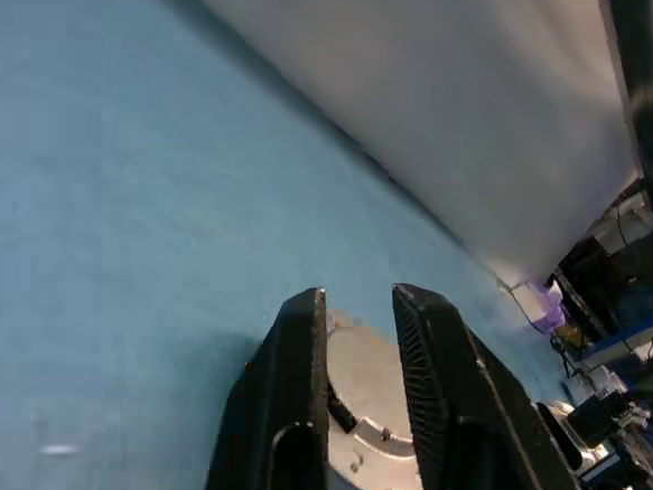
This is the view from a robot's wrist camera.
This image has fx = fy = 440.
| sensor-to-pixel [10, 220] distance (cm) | 14.3 |
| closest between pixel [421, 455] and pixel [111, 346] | pixel [421, 455] |
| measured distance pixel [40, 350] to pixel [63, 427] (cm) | 2.4 |
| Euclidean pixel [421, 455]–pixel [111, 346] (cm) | 11.1 |
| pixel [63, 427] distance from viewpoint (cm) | 11.9 |
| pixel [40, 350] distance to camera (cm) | 12.6 |
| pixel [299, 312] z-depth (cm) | 8.2 |
